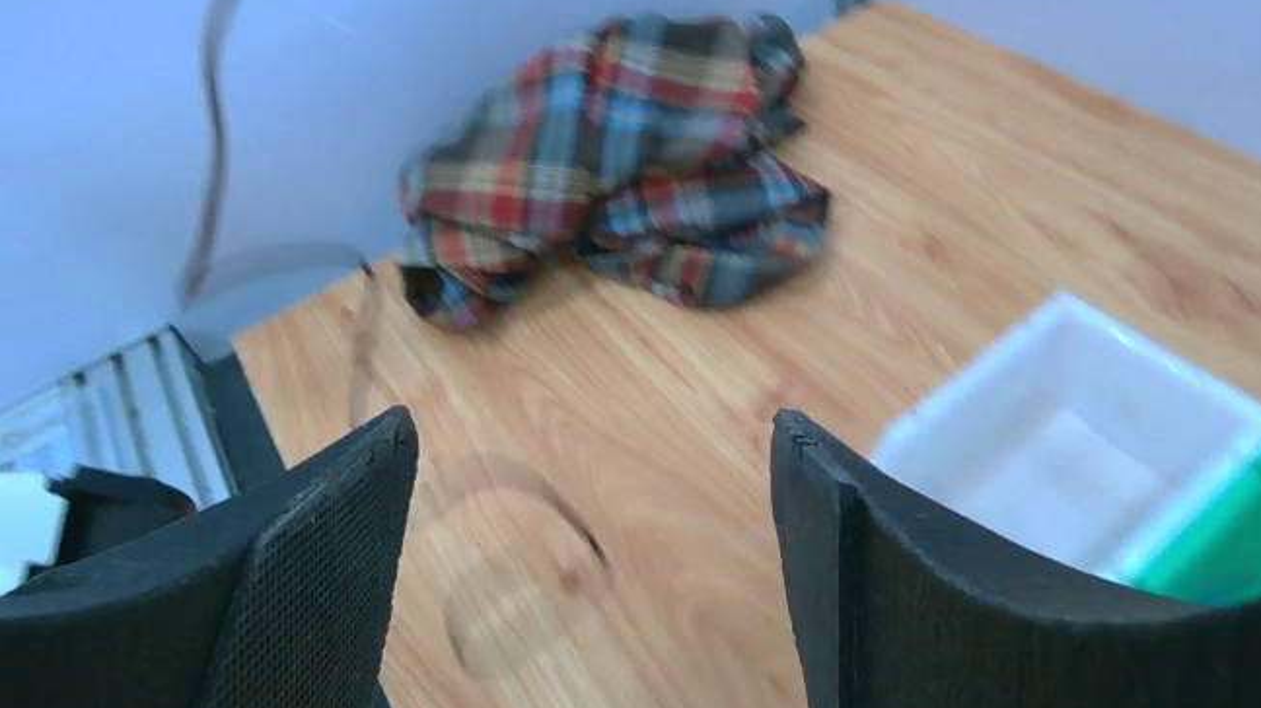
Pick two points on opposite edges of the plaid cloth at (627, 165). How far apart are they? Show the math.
True size ≈ 27.7 cm
Edge pixels: (399, 185), (771, 154)
Apparent size = sqrt((771 - 399)^2 + (185 - 154)^2) = 373 px
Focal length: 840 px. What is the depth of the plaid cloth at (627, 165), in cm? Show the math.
Depth = focal length * true size / apparent size = 840 * 27.7 / 373 = 62.4 cm
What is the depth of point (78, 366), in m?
0.66
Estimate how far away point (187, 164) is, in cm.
61.5
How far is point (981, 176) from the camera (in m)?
0.65
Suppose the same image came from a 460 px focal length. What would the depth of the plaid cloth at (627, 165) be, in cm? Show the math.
Depth = focal length * true size / apparent size = 460 * 27.7 / 373 = 34.2 cm
